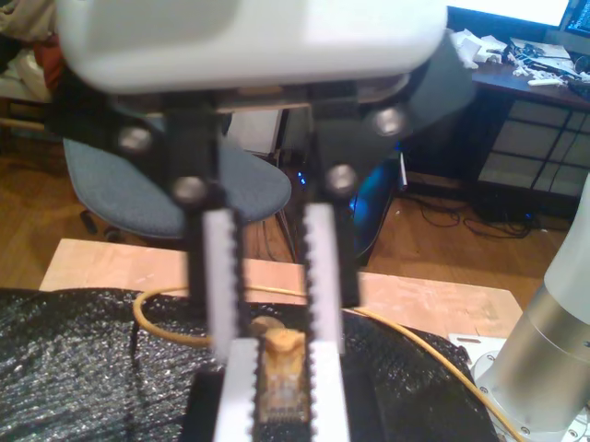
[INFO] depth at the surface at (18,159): 2.080 meters
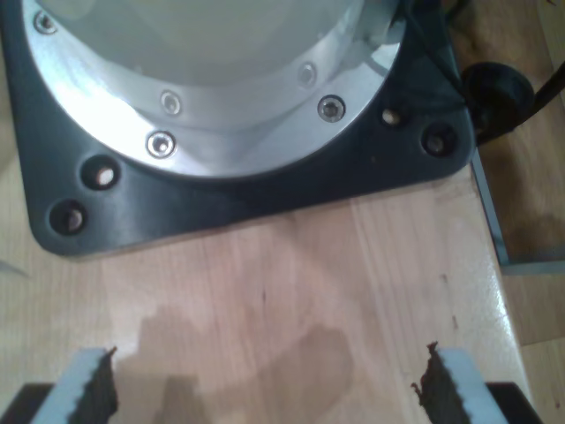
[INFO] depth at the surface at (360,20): 0.158 meters
